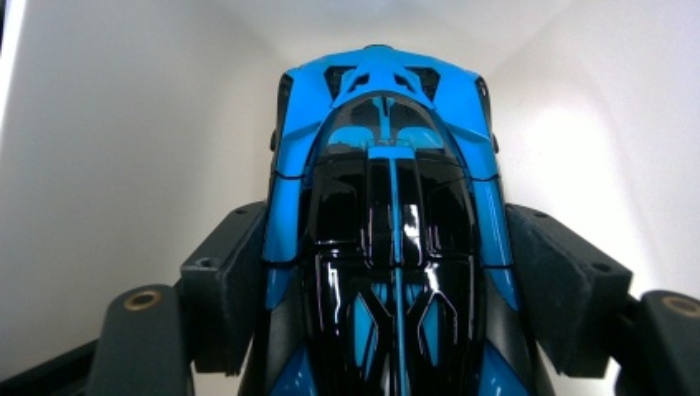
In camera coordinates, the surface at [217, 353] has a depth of 2.6 in.
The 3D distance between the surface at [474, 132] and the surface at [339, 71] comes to 1.5 in.
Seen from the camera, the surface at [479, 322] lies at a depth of 2.7 in.
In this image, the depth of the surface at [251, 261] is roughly 2.9 in.
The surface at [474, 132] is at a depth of 3.3 in.
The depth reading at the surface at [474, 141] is 3.3 in.
